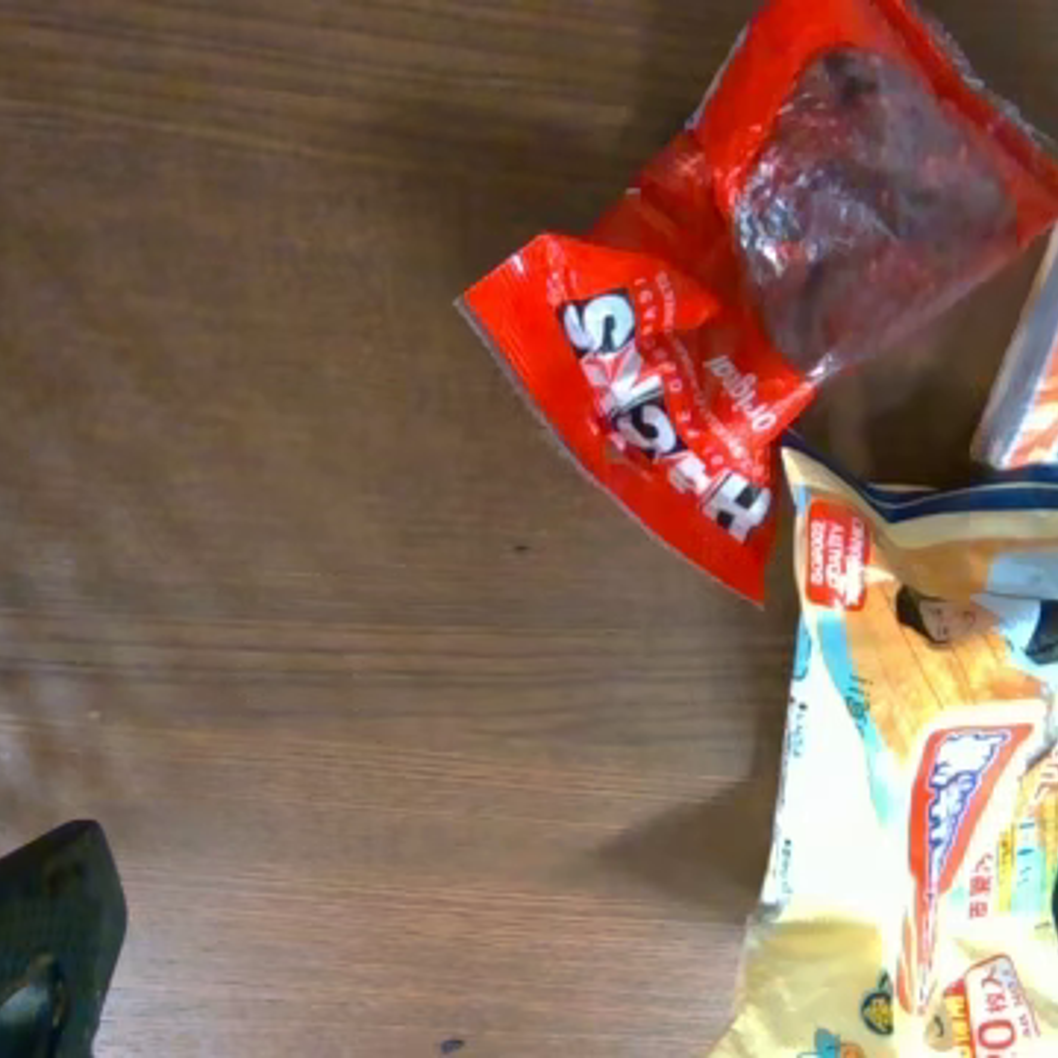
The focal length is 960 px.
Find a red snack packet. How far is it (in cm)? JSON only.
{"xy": [850, 189], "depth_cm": 24.2}
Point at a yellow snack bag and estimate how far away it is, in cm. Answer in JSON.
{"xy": [988, 589], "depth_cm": 24.7}
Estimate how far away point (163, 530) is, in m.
0.291
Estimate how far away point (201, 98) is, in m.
0.268
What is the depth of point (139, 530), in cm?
29.1
